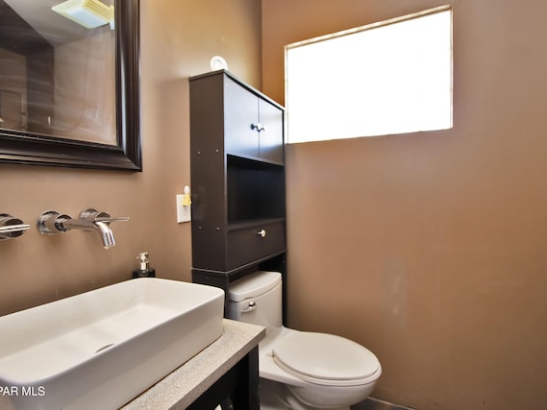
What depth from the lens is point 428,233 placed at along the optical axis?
4.63 ft

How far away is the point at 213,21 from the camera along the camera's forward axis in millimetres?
1423

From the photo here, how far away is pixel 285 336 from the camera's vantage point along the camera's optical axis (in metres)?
1.48

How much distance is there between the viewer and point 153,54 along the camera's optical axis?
1097 mm

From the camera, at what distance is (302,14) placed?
1.71 meters

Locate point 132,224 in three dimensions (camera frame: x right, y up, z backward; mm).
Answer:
(-500, -69, -1013)

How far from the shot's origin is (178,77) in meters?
1.21

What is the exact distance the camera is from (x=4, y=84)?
2.38 feet

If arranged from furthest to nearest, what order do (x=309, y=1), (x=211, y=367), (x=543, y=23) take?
(x=309, y=1) > (x=543, y=23) > (x=211, y=367)

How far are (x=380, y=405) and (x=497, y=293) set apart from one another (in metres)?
0.88

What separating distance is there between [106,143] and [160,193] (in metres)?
0.26

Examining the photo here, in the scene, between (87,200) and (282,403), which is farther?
(282,403)

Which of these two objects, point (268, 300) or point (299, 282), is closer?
point (268, 300)

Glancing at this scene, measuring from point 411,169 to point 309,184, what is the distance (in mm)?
575

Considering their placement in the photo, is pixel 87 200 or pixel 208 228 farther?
pixel 208 228

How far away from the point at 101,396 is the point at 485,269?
1.57 m

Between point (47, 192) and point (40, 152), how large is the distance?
0.36ft

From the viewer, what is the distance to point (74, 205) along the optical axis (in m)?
0.86

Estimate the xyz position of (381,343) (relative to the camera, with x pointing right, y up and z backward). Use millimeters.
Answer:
(608, -778, -1533)

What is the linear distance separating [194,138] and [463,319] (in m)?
1.57

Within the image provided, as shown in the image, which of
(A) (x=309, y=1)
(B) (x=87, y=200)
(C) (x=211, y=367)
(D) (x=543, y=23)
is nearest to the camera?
(C) (x=211, y=367)

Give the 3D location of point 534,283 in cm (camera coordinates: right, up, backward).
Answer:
(122, -37, -124)

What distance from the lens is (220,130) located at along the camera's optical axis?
1175mm
